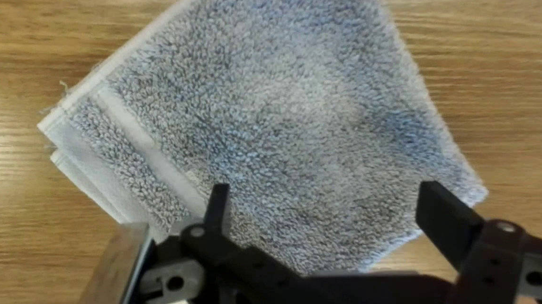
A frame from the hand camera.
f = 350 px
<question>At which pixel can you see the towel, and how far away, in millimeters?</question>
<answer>(286,118), 178mm</answer>
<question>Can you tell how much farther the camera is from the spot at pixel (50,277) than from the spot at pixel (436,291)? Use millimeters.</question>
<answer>113</answer>
